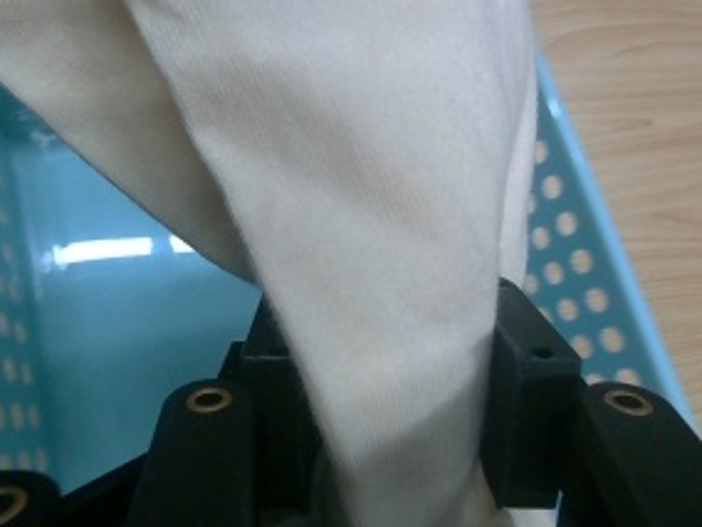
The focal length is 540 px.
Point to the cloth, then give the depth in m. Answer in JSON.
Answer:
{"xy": [354, 204], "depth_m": 0.062}

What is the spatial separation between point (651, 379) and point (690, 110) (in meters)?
0.238

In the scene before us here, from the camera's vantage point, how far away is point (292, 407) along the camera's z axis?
7.3 centimetres

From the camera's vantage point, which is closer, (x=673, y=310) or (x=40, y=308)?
(x=40, y=308)

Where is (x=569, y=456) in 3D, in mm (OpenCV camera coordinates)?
(28, 25, 70)

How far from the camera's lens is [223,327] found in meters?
0.227

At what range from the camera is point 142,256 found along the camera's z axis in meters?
0.226

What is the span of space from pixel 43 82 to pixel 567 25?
342mm

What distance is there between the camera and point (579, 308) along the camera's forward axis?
0.204m

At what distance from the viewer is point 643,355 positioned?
182 mm

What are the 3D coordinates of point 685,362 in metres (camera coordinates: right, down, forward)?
(0.175, 0.052, 0.285)

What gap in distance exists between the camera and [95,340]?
0.211 metres

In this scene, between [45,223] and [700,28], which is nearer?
[45,223]

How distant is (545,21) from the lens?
0.332 m

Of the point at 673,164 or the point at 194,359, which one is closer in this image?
the point at 194,359

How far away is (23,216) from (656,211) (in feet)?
1.062

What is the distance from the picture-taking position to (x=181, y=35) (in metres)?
0.060
